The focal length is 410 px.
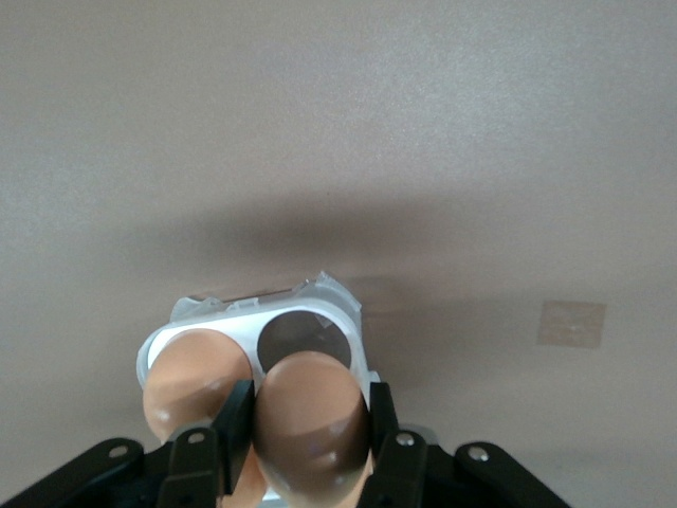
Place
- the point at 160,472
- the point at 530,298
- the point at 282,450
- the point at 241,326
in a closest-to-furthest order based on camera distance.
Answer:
the point at 160,472 → the point at 282,450 → the point at 241,326 → the point at 530,298

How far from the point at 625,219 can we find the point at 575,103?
0.187ft

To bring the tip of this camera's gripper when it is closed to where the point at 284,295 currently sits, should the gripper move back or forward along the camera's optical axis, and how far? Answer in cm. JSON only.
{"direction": "forward", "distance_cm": 2.8}

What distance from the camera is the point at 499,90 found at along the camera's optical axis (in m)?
0.177

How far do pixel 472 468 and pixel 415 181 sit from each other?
123mm

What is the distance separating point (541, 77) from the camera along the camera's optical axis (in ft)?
0.572

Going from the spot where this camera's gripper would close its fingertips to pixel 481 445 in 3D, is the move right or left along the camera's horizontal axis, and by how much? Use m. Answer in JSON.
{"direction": "right", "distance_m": 0.048}

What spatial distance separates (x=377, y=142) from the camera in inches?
7.35

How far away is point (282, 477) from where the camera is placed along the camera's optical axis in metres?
0.130

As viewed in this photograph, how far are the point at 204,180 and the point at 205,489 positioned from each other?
145 millimetres

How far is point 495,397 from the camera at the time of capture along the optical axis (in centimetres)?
20.7

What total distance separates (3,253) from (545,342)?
0.935ft

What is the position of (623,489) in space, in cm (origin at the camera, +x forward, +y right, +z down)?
(21.1, 14.7, 12.1)

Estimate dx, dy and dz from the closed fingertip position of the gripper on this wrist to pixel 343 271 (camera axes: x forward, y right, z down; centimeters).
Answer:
(3.7, 1.2, -5.2)

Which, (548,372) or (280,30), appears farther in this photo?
(548,372)

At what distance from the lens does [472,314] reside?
0.199 m

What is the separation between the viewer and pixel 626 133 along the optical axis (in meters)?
0.176

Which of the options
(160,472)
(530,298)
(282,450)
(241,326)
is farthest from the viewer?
(530,298)

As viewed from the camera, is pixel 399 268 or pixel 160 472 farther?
pixel 399 268

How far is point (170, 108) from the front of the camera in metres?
0.193

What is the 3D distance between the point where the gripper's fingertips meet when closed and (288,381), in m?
0.027

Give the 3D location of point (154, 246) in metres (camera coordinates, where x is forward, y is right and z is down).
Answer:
(0.208, -0.095, -0.005)

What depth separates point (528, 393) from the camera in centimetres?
20.5

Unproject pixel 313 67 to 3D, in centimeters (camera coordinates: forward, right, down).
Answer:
(18.3, -1.2, -8.4)

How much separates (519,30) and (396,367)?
16.4cm

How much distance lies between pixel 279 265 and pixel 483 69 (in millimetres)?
129

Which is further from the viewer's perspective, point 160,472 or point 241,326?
point 241,326
